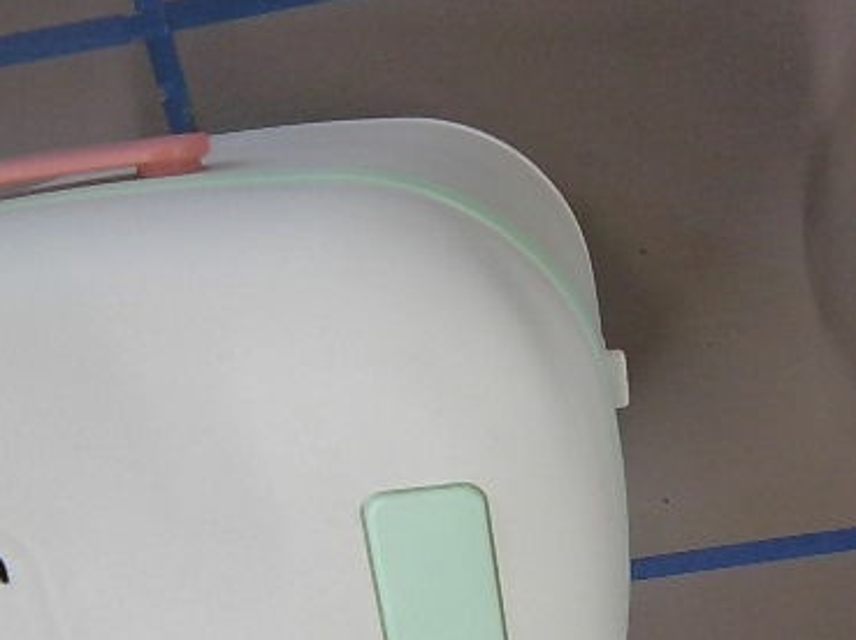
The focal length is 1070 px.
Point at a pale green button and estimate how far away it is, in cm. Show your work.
Location: (432, 562)
Edge pixels: (377, 591), (494, 572)
Span in pixels = √((494 - 377)² + (591 - 572)²) = 119 px
Real span ≈ 2.5 cm
Depth = focal length · real span / span in pixels = 1070 · 2.5 / 119 = 22.5 cm
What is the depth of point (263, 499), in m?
0.217
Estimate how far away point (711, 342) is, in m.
0.398
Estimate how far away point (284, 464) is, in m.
0.214
